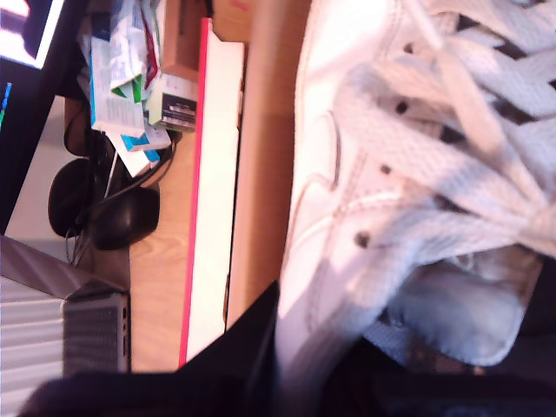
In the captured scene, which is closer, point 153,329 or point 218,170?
point 218,170

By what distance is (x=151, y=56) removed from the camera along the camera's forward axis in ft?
1.426

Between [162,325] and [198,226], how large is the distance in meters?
0.192

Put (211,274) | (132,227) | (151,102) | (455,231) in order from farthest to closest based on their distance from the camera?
1. (132,227)
2. (151,102)
3. (211,274)
4. (455,231)

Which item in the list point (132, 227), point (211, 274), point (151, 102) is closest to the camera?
point (211, 274)

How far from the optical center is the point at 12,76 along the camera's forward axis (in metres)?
0.429

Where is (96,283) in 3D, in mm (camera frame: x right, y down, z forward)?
(-287, 116, 613)

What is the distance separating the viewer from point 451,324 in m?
0.097

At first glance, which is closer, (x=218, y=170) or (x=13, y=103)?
(x=218, y=170)

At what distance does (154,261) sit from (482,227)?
0.498 metres

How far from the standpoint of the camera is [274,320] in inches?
4.05

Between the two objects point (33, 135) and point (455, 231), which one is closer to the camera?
point (455, 231)

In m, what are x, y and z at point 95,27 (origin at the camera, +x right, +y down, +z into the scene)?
(-0.217, -0.210, 0.459)

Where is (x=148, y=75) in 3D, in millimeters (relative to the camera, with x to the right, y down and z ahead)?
(-146, -146, 434)

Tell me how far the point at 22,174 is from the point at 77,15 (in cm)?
25.3

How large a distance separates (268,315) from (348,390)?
0.038 m

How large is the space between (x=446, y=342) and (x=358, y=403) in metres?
0.044

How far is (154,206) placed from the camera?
523 mm

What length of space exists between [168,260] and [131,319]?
0.141m

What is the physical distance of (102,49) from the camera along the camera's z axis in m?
0.447

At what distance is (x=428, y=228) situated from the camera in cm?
8.2

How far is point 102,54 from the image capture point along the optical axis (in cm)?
44.6

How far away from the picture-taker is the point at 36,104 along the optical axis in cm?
46.5
